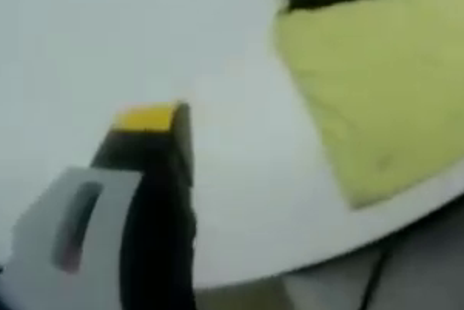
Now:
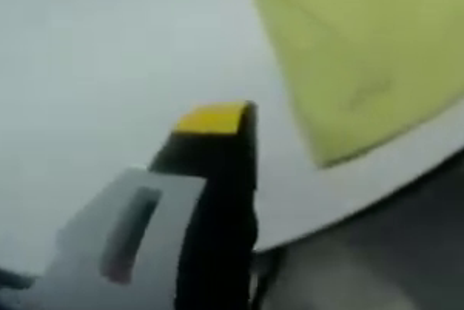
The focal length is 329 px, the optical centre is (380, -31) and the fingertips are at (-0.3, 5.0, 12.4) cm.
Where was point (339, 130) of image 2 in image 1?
[364, 186]
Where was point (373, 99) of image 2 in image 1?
[388, 167]
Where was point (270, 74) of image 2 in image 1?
[316, 153]
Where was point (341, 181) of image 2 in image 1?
[367, 218]
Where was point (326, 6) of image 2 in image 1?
[354, 112]
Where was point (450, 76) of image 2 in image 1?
[444, 151]
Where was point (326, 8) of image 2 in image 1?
[354, 113]
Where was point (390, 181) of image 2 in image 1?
[401, 219]
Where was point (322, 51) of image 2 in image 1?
[354, 139]
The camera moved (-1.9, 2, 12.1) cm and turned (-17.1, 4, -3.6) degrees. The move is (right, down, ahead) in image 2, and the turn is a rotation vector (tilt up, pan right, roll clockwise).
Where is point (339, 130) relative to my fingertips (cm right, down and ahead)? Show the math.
Same point in image 1: (364, 186)
Lens distortion: too large to triangulate
Depth by eye ≈ 17.6 cm
Right of the camera ≈ -2.4 cm
Down from the camera ≈ 9.5 cm
From the fingertips = (right, down, depth) − fingertips = (-2.4, 9.5, 17.6) − (-0.3, 5.0, 12.4) = (-2.1, 4.5, 5.2) cm
Between the fingers? no
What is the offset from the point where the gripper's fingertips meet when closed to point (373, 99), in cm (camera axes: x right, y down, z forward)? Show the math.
Same point in image 1: (388, 167)
Lens distortion: too large to triangulate
Depth by eye ≈ 19.4 cm
Right of the camera ≈ -0.4 cm
Down from the camera ≈ 8.1 cm
From the fingertips = (right, down, depth) − fingertips = (-0.4, 8.1, 19.4) − (-0.3, 5.0, 12.4) = (-0.1, 3.1, 7.0) cm
Between the fingers? no
